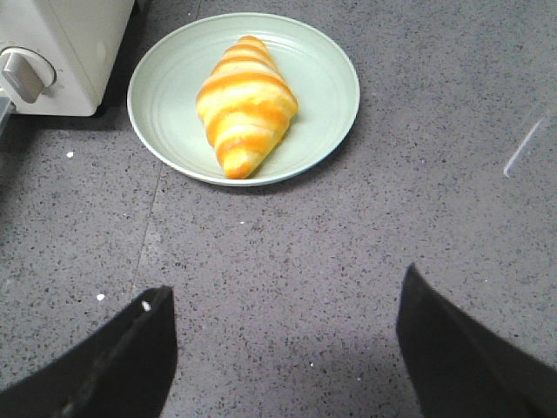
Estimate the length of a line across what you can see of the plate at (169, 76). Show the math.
True size ~ 19.2 cm
Edges: (127, 99), (359, 99)
Apparent size = 359 - 127 = 232 px
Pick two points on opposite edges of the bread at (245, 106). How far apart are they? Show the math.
True size ~ 7.4 cm
Edges: (205, 129), (286, 83)
Apparent size = sqrt((286 - 205)**2 + (129 - 83)**2) = 93 px
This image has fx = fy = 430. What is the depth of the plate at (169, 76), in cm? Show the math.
Distance = focal length * true size / apparent size = 430 * 19.2 / 232 = 35.6 cm
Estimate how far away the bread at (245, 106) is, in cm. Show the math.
Distance = focal length * true size / apparent size = 430 * 7.4 / 93 = 34.2 cm
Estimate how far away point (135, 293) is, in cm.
30.4
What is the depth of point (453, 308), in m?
0.095
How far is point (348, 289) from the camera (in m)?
0.304
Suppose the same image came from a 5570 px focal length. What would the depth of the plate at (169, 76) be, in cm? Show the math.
Distance = focal length * true size / apparent size = 5570 * 19.2 / 232 = 461.0 cm
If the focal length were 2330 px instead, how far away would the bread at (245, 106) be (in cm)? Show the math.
Distance = focal length * true size / apparent size = 2330 * 7.4 / 93 = 185.4 cm
